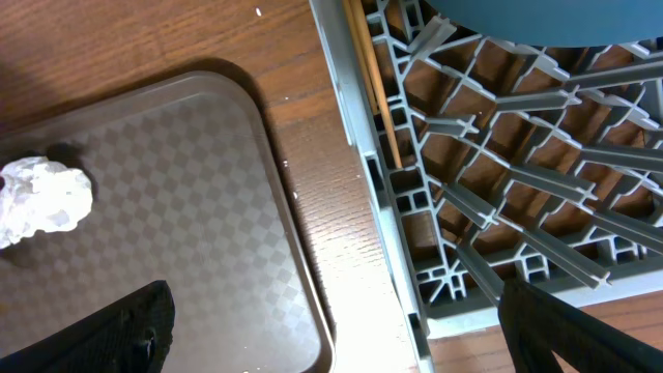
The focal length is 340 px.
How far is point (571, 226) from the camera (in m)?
0.27
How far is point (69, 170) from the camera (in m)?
0.29
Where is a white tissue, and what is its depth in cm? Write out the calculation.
Pixel: (47, 190)
Edges: (46, 158), (46, 231)
Size in the image = 231 − 158 = 73 px
Real size ≈ 6.1 cm
Depth = focal length × real size ÷ size in the image = 340 × 6.1 ÷ 73 = 28.4 cm
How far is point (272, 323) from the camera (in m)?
0.31
